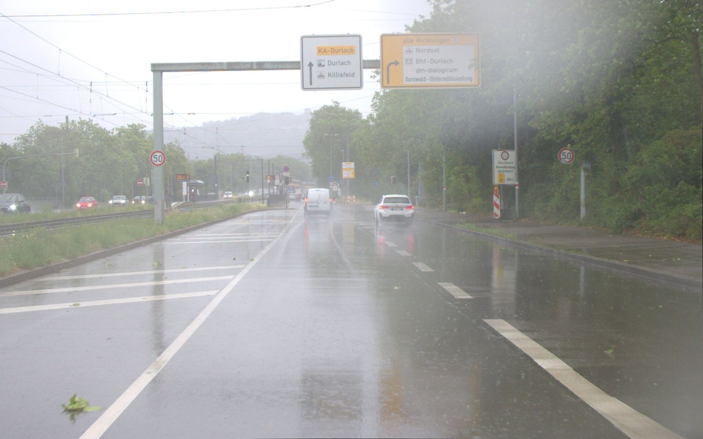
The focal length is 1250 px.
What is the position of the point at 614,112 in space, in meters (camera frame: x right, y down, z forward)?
(9.05, -3.46, 42.73)

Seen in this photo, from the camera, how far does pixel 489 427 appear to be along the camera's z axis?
45953 mm

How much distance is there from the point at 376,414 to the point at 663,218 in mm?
14086

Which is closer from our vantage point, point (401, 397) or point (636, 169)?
point (636, 169)

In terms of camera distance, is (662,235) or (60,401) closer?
(60,401)

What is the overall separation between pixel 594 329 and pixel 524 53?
10.5 meters

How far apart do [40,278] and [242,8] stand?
2610 cm

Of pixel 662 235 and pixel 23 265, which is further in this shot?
pixel 662 235

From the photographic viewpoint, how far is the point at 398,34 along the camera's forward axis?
45732 millimetres

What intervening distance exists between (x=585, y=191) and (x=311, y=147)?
10.8 meters

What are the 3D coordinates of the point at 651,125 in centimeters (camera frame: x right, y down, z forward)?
(1182, -347, 4905)

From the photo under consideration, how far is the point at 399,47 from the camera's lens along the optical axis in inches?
1801

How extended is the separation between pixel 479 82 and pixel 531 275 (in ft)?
23.8

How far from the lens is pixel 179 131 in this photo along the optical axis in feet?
151

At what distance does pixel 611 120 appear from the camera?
42613 mm

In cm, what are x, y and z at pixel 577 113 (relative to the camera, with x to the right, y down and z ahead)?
(821, -363, 4513)

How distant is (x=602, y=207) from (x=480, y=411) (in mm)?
8666

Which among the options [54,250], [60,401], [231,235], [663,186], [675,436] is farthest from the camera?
[231,235]

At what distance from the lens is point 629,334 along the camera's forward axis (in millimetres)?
45575

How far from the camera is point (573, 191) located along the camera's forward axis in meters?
49.5

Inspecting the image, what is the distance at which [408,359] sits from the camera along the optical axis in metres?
46.2

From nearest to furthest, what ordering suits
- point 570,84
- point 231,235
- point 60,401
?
1. point 60,401
2. point 570,84
3. point 231,235

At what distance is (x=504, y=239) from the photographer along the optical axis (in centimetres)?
4589
